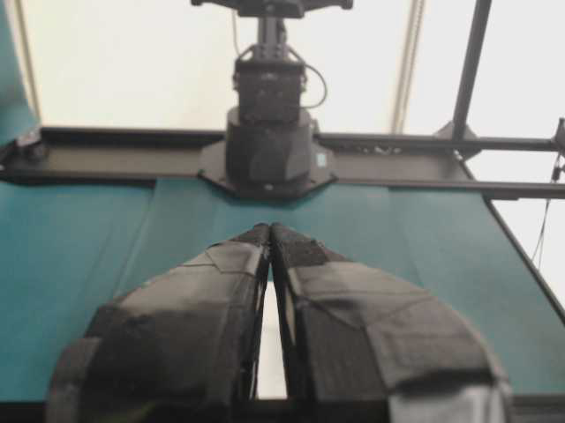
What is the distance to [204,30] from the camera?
4.465 feet

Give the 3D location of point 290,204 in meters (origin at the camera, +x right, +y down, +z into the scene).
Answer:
(0.024, -0.004, 0.750)

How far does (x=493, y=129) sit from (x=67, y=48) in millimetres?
1106

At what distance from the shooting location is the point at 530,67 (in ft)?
4.54

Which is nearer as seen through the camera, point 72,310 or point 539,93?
point 72,310

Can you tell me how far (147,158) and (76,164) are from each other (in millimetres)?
107

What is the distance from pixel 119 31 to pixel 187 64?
0.594 ft

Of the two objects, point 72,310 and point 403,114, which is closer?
point 72,310

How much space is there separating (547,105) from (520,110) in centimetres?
6.7

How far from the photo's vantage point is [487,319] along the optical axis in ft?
1.88

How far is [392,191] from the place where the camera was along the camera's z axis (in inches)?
31.37

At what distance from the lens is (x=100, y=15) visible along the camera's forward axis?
135.6 cm

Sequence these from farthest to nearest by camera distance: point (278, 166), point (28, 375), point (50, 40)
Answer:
point (50, 40)
point (278, 166)
point (28, 375)

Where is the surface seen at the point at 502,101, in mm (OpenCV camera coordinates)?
(587, -270, 1425)

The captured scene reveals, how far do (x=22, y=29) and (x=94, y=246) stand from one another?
37.65 inches

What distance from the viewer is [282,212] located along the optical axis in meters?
0.73

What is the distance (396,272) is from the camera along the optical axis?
2.068 feet

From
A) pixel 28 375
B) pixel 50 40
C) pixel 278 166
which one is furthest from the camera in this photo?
pixel 50 40

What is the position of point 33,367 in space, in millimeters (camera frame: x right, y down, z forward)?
(-212, 143, 497)

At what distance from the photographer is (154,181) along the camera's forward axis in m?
0.80

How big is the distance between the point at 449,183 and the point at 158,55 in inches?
34.19

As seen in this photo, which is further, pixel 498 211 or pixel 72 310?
pixel 498 211

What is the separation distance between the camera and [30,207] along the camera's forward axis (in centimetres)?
73.9
